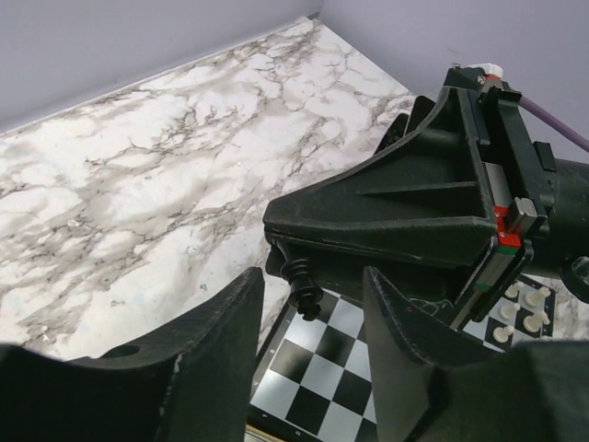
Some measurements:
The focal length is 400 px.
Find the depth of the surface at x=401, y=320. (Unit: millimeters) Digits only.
90

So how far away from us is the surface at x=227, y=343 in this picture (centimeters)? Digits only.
9.3

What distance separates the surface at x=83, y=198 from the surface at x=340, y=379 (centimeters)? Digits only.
33.0

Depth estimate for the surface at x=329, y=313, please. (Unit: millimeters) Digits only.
399

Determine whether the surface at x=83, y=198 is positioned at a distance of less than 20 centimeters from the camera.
No.

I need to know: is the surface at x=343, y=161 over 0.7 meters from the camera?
No.

